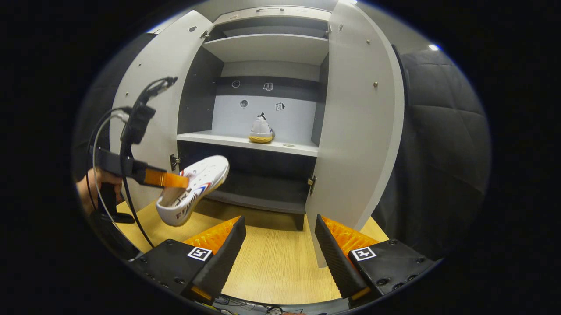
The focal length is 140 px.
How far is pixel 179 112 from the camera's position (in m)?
0.350

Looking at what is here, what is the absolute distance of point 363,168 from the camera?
0.148m

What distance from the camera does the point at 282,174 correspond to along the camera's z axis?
65.3 centimetres

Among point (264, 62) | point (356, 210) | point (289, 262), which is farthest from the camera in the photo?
point (264, 62)

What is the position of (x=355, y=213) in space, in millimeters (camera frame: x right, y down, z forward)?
(91, 74, 145)

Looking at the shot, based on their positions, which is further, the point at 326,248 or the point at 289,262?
the point at 289,262

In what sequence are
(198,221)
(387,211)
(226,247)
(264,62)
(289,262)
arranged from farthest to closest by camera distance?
(387,211)
(264,62)
(198,221)
(289,262)
(226,247)

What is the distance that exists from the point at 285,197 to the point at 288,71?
617 millimetres

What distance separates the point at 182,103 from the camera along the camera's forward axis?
0.352m

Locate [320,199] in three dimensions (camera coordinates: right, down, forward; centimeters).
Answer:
(8.4, 9.6, 28.9)

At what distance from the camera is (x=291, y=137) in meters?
0.630

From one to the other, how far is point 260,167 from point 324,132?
0.394 metres

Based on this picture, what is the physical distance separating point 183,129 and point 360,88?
0.529 m

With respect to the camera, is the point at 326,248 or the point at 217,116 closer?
the point at 326,248

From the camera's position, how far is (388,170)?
10.9cm

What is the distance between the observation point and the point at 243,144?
1.217 ft

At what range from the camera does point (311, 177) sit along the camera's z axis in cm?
38.8

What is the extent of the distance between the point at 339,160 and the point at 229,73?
68.3 cm

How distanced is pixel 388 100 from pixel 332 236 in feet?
0.515

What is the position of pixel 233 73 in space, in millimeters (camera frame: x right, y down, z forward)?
(-238, -488, 534)

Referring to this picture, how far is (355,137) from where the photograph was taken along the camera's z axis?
0.176 m

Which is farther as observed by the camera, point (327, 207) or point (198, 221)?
point (198, 221)

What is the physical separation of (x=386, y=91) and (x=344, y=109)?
0.123 metres
